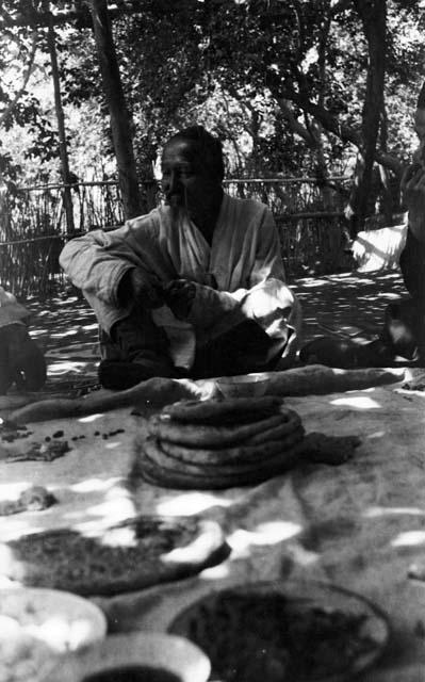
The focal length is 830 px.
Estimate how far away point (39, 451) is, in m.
3.160
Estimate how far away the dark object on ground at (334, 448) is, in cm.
291.8
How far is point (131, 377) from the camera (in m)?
4.145
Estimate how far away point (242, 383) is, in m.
3.929
